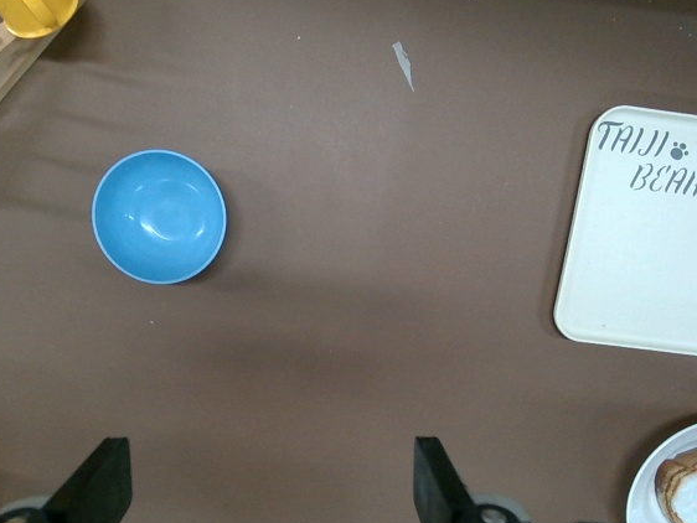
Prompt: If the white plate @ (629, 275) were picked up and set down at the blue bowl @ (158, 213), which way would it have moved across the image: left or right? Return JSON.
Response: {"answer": "left"}

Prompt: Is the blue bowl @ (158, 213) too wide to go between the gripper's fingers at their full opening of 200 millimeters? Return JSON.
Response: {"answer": false}

